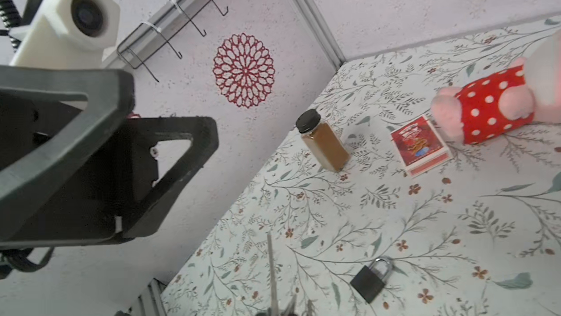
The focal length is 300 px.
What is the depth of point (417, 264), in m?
0.331
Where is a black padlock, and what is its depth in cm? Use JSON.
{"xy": [370, 279], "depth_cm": 34.3}
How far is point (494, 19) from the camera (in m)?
0.540
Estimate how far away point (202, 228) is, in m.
0.752
